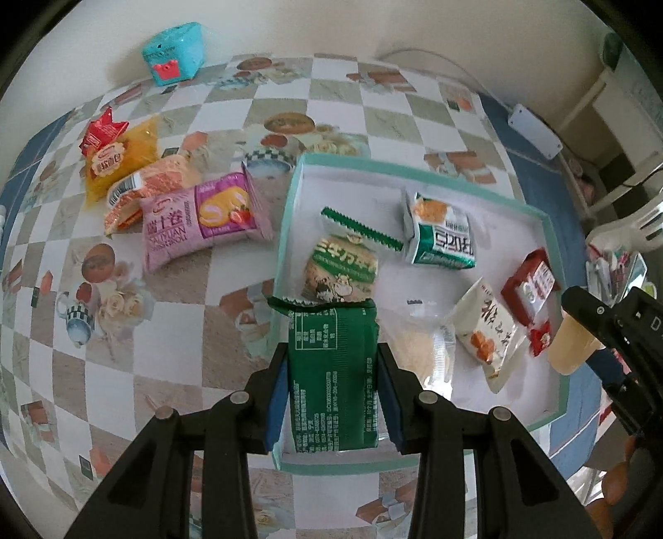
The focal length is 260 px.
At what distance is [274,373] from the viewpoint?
9.0 centimetres

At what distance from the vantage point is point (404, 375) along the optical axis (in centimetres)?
8.9

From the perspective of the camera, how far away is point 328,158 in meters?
0.19

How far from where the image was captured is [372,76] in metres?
0.28

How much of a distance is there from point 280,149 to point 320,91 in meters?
0.12

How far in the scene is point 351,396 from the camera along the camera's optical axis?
0.10 m

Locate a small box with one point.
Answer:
(174, 54)

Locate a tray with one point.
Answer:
(548, 233)

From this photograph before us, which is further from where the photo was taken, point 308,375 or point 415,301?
point 415,301

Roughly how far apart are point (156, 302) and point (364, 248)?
169 millimetres

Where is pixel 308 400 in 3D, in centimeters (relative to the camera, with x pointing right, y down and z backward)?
(-0.9, 4.9, -10.0)

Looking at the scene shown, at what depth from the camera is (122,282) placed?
6.64 inches

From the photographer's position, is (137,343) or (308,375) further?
(137,343)

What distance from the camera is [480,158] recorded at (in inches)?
10.11

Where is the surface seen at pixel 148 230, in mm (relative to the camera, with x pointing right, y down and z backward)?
(-138, -41, -153)

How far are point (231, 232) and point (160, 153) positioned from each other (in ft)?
0.53

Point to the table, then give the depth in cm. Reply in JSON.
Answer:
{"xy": [207, 315], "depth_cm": 17.4}

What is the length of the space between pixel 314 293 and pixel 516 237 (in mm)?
239

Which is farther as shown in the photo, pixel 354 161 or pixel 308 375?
pixel 354 161

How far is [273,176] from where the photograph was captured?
0.692 feet
